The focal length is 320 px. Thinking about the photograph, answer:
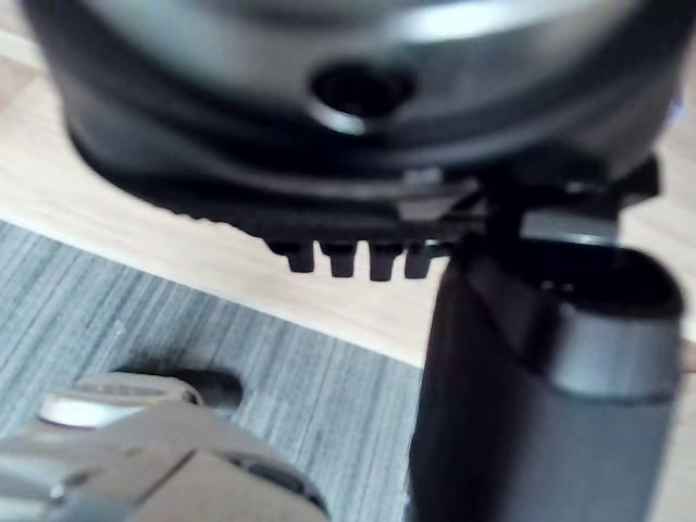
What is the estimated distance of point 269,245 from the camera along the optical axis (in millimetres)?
108

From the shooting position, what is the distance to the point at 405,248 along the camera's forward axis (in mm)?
111

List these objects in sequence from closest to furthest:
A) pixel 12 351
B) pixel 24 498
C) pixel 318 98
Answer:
pixel 318 98 → pixel 24 498 → pixel 12 351

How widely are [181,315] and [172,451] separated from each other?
0.451 meters

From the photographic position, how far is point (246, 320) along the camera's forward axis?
529mm

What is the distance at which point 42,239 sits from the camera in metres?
0.481

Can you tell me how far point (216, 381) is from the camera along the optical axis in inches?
19.07

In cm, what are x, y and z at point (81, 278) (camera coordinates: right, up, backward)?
(-42.1, 0.6, -48.3)

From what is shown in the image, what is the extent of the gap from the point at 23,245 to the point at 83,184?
0.429 feet

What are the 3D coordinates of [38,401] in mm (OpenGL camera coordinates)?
(-437, -159, -431)

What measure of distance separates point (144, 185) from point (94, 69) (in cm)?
2.4

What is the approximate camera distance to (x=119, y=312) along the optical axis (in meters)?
0.484

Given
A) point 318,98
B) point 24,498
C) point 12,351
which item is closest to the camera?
point 318,98

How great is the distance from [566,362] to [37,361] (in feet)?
2.069

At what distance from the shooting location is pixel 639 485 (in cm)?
3.7

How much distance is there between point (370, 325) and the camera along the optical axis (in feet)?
1.789

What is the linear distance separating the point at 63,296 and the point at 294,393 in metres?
0.366

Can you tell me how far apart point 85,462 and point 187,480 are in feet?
0.109

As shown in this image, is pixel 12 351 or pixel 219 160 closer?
pixel 219 160

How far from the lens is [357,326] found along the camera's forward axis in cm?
54.4

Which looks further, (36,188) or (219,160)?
(36,188)

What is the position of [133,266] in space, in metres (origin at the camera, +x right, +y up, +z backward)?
(-0.354, 0.024, -0.498)
